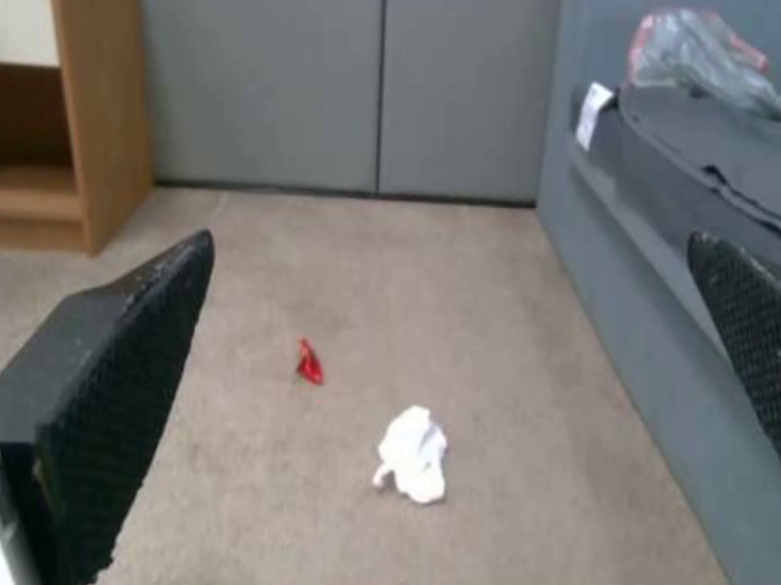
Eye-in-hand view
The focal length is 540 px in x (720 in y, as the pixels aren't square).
Operator: Exceeds 0.041 m in width: the white tissue wad @ (x=413, y=447)? (yes/no)
Robot: Yes
Operator: Could you tell me how far apart the white tissue wad @ (x=413, y=447) and the wooden nightstand @ (x=9, y=121) really are? Answer in a sentence.
Robot: As the crow flies, the white tissue wad @ (x=413, y=447) to the wooden nightstand @ (x=9, y=121) is 1.220 m.
Operator: Which one is more in the foreground, the wooden nightstand @ (x=9, y=121) or the white tissue wad @ (x=413, y=447)? Answer in a sentence.
Robot: From the camera's viewpoint, the closer of the wooden nightstand @ (x=9, y=121) and the white tissue wad @ (x=413, y=447) is the white tissue wad.
